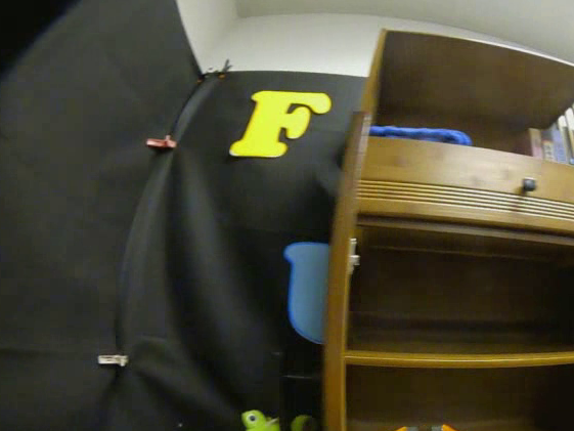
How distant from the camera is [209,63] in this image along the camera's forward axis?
137.2cm

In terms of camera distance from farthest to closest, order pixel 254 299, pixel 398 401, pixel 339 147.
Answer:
pixel 339 147 > pixel 254 299 > pixel 398 401

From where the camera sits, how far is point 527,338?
55.0 cm

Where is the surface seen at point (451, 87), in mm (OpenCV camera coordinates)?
(421, -443, 802)

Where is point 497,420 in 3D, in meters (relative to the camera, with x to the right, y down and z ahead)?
(0.499, 0.605, 0.555)

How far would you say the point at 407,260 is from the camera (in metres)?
0.744

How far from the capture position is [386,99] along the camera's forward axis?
3.088 feet

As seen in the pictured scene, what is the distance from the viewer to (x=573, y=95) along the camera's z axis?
61.5 cm

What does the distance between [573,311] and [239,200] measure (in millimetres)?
985

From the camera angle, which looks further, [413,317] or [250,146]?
[250,146]

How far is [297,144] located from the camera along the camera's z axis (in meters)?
1.079

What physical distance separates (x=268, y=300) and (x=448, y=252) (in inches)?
20.05

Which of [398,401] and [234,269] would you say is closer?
[398,401]

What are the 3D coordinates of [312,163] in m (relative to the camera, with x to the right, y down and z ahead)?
(0.073, -0.188, 1.045)

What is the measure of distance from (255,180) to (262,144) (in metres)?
0.150

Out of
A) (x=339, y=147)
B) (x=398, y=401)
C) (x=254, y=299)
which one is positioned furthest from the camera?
(x=339, y=147)

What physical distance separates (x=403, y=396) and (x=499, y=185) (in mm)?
621

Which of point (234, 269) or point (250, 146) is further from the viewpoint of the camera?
point (250, 146)

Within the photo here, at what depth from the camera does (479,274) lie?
673 mm

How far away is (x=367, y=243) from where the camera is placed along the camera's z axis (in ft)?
2.257

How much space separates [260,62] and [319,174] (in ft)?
2.444

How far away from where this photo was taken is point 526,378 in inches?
22.22

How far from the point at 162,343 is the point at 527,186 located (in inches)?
39.48
